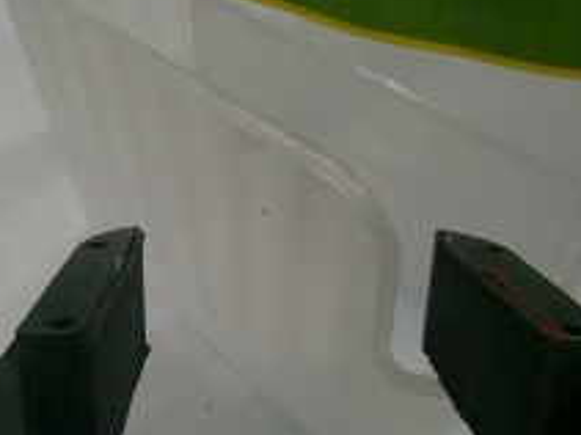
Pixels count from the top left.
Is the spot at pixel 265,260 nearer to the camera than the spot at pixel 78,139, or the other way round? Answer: In the comparison between the spot at pixel 78,139 and the spot at pixel 265,260, the closer to the camera is the spot at pixel 265,260.
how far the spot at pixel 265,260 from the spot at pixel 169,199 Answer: Going straight from the spot at pixel 265,260 to the spot at pixel 169,199 covers 30 mm.
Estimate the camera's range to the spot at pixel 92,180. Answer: The camera sees the spot at pixel 92,180 at a depth of 161 mm.
